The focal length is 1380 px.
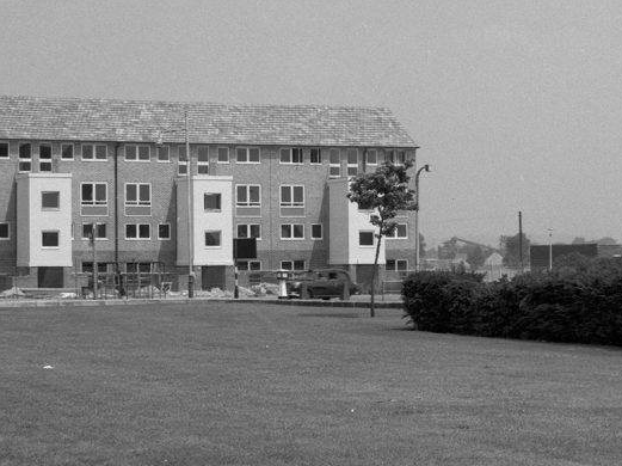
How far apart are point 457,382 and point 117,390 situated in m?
4.12

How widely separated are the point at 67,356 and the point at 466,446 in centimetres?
1201

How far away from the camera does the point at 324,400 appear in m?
14.8

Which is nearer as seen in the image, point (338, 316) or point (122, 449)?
point (122, 449)

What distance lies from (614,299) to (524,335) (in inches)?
108

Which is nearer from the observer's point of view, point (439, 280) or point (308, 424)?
point (308, 424)

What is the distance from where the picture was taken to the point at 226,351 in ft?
75.7

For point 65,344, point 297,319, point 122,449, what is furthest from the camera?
point 297,319

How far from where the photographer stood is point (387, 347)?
2487 centimetres

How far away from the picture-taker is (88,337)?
2767cm

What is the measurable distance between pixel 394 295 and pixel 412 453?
218 feet

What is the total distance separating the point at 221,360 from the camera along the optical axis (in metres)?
21.0

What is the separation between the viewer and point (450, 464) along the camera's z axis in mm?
10203

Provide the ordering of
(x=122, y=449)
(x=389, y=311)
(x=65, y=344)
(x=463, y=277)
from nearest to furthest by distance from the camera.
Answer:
(x=122, y=449)
(x=65, y=344)
(x=463, y=277)
(x=389, y=311)

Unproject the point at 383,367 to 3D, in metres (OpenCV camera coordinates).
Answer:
(1.03, 1.91, 19.72)

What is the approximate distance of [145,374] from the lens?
59.7ft

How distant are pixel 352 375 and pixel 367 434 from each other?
6271 mm

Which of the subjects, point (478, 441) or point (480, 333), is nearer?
point (478, 441)

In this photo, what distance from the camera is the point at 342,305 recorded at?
2077 inches

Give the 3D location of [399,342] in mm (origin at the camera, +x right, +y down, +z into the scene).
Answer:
(1679, 2079, 26459)

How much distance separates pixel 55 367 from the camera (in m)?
19.6

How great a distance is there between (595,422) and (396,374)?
5.97 m

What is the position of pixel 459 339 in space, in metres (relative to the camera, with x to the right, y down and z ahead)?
(2.92, 2.11, 27.50)
